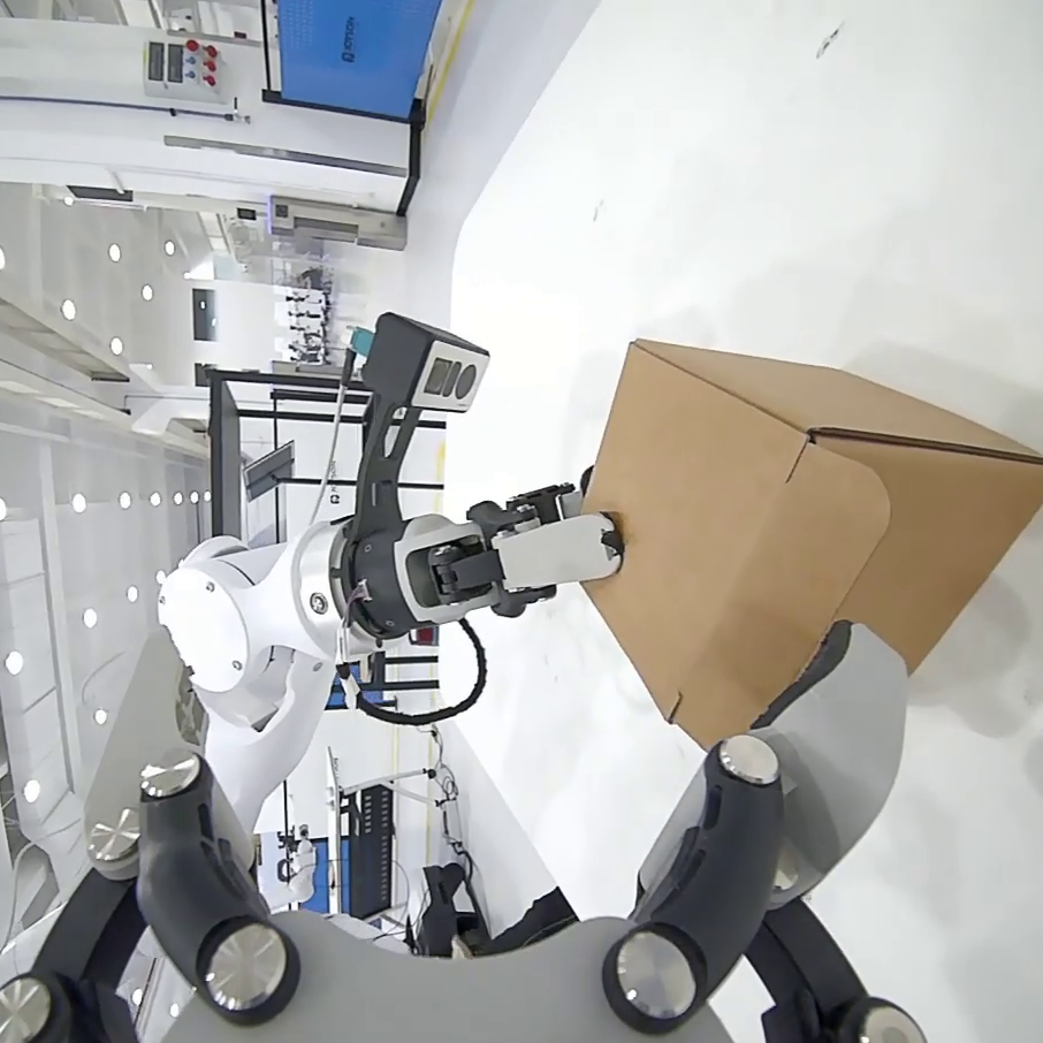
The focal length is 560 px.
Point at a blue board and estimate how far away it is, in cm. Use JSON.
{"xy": [344, 52], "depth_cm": 257.8}
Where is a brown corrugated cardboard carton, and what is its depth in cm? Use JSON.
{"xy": [778, 500], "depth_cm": 11.8}
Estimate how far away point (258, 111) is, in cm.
279.4
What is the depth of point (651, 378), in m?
0.16
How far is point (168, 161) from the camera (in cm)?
277.0
